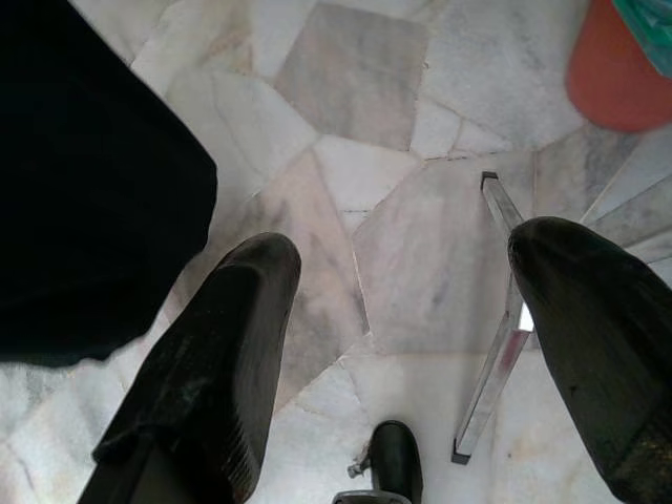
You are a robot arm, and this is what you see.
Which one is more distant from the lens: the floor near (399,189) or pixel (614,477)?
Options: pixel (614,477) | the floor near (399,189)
the floor near (399,189)
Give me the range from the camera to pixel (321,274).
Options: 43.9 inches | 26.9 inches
26.9 inches
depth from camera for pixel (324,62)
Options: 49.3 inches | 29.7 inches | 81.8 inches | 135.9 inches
29.7 inches
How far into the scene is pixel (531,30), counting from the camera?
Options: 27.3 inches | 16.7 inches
27.3 inches
